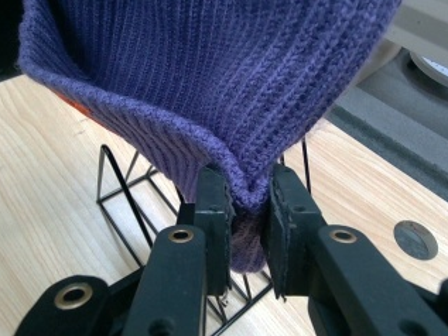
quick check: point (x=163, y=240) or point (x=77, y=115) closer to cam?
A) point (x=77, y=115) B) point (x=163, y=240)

B)

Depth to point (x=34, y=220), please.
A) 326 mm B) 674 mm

A)

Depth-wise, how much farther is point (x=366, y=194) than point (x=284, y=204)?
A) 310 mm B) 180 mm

A)

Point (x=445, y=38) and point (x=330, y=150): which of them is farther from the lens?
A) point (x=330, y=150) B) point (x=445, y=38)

B)

